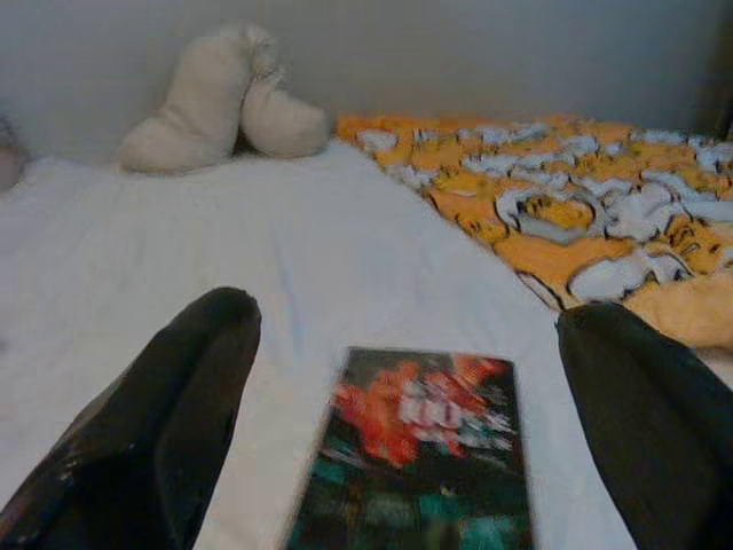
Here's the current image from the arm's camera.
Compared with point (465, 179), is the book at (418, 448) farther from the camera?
no
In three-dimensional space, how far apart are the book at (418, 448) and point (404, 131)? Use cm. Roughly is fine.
99
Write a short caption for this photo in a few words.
Gripper over a dark item on a bed
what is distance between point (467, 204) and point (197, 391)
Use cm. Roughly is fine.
70
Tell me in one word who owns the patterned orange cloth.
Unknown
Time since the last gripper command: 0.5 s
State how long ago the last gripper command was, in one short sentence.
The last gripper command was 0.5 s ago.
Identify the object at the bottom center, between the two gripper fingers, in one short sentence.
It is a dark, rectangular item with a red design and pale lettering, possibly a book.
